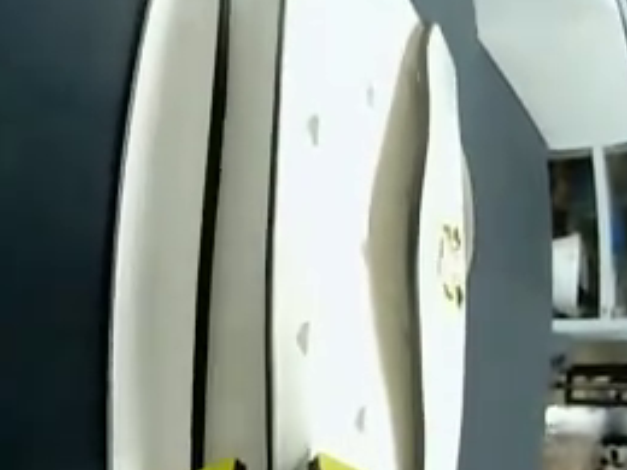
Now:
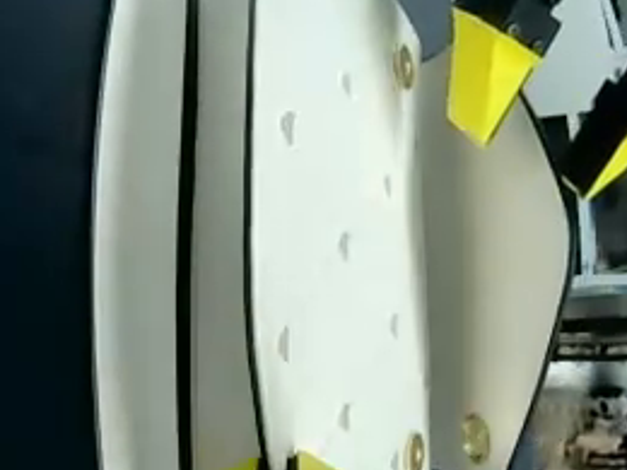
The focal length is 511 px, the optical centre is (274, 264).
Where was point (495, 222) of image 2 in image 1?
moved
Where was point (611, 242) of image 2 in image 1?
out of view
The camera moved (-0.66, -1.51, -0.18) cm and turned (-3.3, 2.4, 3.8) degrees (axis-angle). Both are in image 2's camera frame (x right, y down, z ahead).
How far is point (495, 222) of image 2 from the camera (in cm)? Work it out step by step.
Same point in image 1: it moved, so can't triangulate
Depth ≈ 17.2 cm
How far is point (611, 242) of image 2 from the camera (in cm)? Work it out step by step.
Same point in image 1: out of view, so can't triangulate
Depth ≈ 212.7 cm
